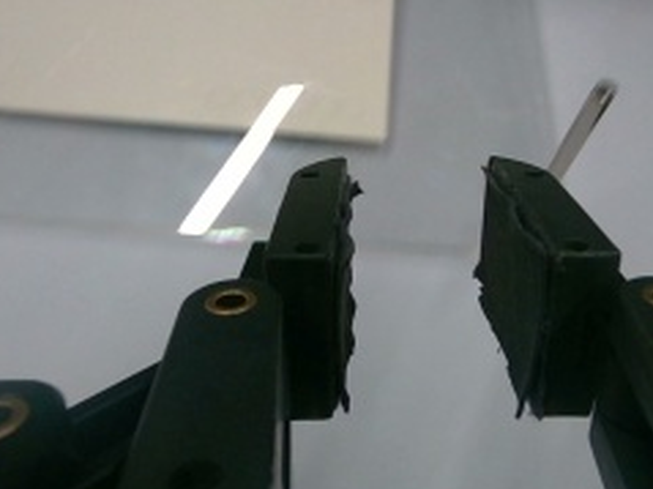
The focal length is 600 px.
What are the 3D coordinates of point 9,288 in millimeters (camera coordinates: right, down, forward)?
(-97, 13, 193)

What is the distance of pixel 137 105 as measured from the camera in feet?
0.788

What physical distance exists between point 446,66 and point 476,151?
0.171 ft

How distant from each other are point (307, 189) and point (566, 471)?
0.117 metres

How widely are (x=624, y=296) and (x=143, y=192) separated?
0.177m

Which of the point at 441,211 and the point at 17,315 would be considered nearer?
the point at 17,315

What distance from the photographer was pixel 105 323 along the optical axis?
18.6cm

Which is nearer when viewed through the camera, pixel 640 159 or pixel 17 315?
pixel 17 315

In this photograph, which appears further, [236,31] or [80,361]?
[236,31]

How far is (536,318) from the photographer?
0.082 meters

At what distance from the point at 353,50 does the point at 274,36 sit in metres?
0.036

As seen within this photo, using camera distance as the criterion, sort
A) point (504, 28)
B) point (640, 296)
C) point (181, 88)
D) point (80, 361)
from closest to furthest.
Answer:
1. point (640, 296)
2. point (80, 361)
3. point (181, 88)
4. point (504, 28)

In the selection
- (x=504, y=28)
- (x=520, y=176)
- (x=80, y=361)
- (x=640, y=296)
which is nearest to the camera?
(x=640, y=296)

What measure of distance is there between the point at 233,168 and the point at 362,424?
10.6cm

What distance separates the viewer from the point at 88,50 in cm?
25.9

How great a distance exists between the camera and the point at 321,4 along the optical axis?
0.932ft

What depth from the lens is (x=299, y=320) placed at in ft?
0.274

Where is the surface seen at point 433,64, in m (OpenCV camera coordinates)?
(0.048, -0.081, 0.261)

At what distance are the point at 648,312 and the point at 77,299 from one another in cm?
16.8

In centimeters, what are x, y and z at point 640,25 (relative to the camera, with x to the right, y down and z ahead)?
(15.9, -11.1, 28.4)

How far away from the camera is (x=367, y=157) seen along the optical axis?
0.228m

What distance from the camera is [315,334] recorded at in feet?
0.275

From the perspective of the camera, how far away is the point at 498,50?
0.269 meters
